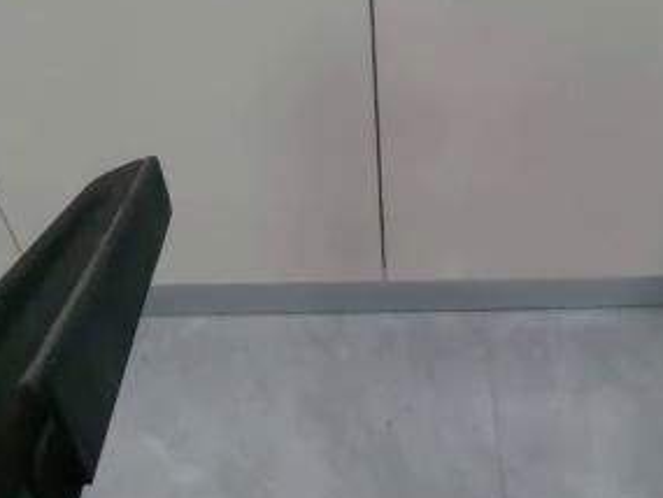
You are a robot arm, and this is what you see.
Which is further off, the surface at (x=208, y=103) or the surface at (x=494, y=415)? Answer: the surface at (x=494, y=415)
Which is further off, the surface at (x=345, y=96) or the surface at (x=505, y=364)? Answer: the surface at (x=505, y=364)
Which is further off, the surface at (x=343, y=315) or the surface at (x=205, y=473)? Answer: the surface at (x=343, y=315)
Tell me the distance between the surface at (x=208, y=103) and the surface at (x=494, y=415). Answer in mm. Roughly is fine. Don't use digits. Answer: four hundred ninety millimetres
